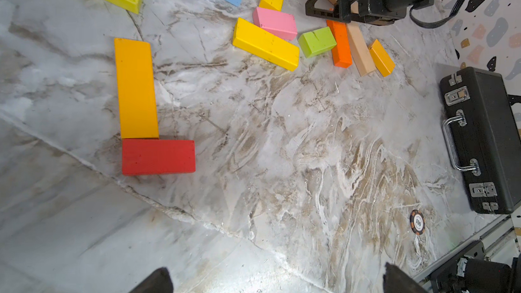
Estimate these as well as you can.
(1) how much to nudge the hand left or right for the chip
I need it in mm.
Solution: right 255 mm
(2) how much further forward from the gripper tips to the chip
I need it in mm.
Solution: 231 mm
